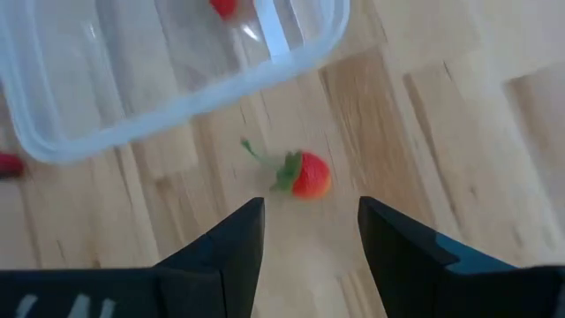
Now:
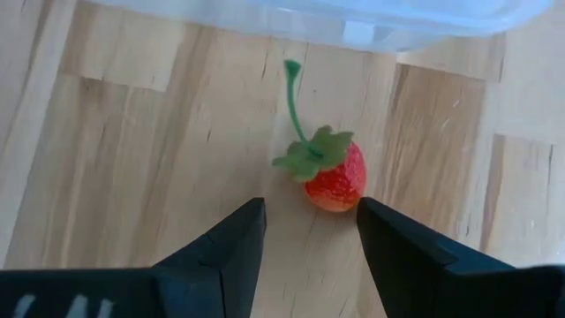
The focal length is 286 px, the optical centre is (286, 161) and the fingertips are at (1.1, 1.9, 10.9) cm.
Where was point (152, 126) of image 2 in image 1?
[202, 184]
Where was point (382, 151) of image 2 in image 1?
[336, 126]
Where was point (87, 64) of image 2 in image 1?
[153, 172]
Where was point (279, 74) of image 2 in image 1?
[253, 117]
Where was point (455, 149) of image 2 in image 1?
[382, 98]
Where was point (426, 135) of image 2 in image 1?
[358, 100]
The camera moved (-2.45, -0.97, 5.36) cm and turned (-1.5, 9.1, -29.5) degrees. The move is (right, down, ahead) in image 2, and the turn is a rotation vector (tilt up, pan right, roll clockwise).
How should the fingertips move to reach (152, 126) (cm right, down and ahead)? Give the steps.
Match in image 1: (202, 184)
Lens distortion: small
Corrected for the turn = (202, 184) rotated by (1.5, -9.1, 29.5) degrees = (153, 119)
Parallax in y = 119 - 126 = -7 px, too small to triangulate
Depth by eye ~ 10.1 cm
Right of the camera = (x - centre x) * depth / focal length = (152 - 286) * 10.1 / 286 = -4.7 cm
Down from the camera = (y - centre y) * depth / focal length = (126 - 161) * 10.1 / 286 = -1.2 cm
Offset = (right, down, depth) - fingertips = (-4.7, -1.2, 10.1) - (1.1, 1.9, 10.9) = (-5.8, -3.1, -0.8) cm
Is that point where the fingertips would close? no
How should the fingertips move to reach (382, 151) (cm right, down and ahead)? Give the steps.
Match in image 1: (336, 126)
Lens distortion: small
Corrected for the turn = (336, 126) rotated by (1.5, -9.1, 29.5) degrees = (304, 137)
Parallax in x = 304 - 382 = -78 px
Pixels from centre = 304 - 286 = 18 px
Depth = (focal length * move right - pixels from centre * move ahead) / parallax = (286 * (-2.45) - 18 * 5.36) / (-78) = (-700.7 - 96.48) / (-78) = -797.18 / (-78) = 10.2 cm
Right of the camera = (x - centre x) * depth / focal length = (382 - 286) * 10.2 / 286 = 3.4 cm
Down from the camera = (y - centre y) * depth / focal length = (151 - 161) * 10.2 / 286 = -0.4 cm
Offset = (right, down, depth) - fingertips = (3.4, -0.4, 10.2) - (1.1, 1.9, 10.9) = (2.3, -2.3, -0.7) cm
Is that point where the fingertips would close? no
